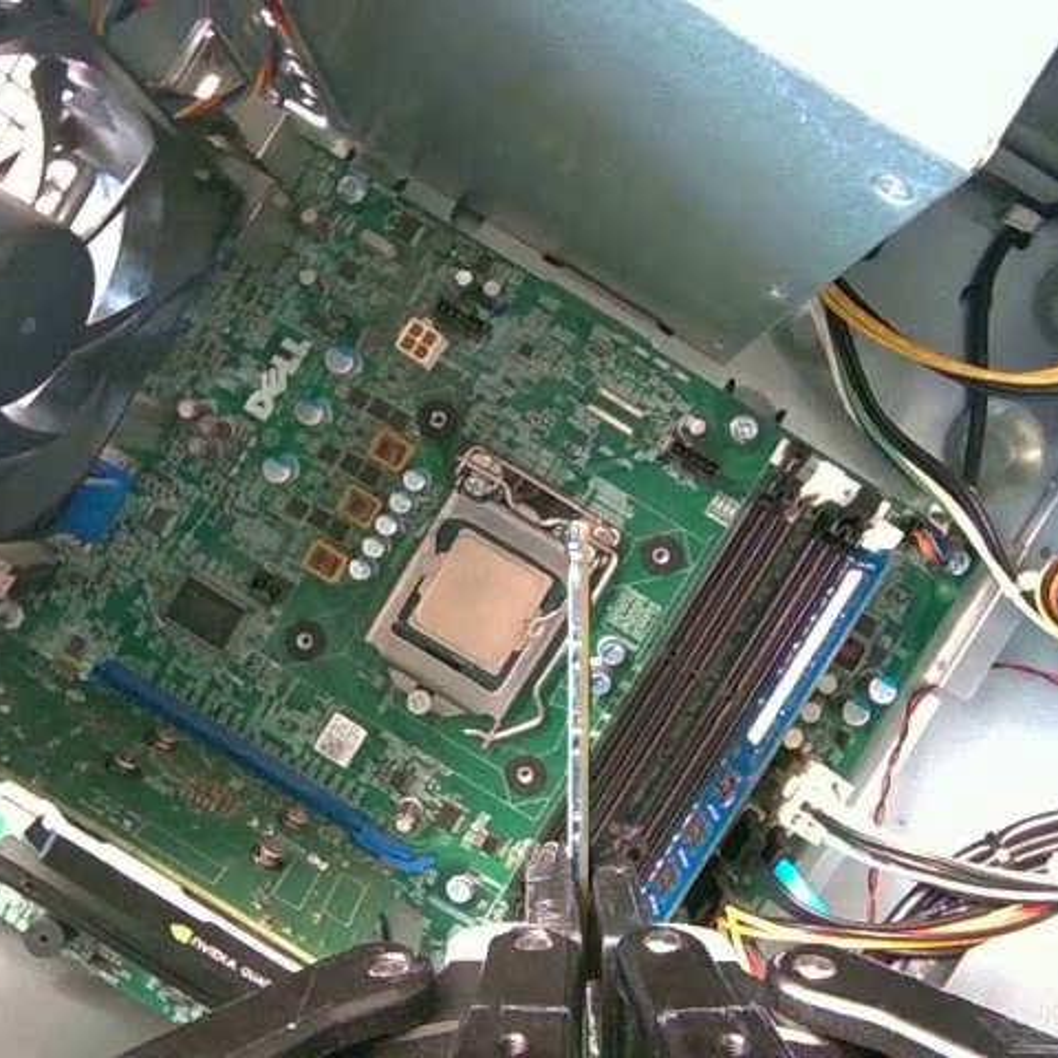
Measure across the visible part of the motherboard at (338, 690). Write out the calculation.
Real size ≈ 18.1 cm
Opposite edges: (200, 900), (590, 308)
Size in the image = √((590 - 200)² + (900 - 308)²) = 709 px
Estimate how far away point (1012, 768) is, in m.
0.270
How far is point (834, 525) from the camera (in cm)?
23.7
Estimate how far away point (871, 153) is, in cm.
11.8
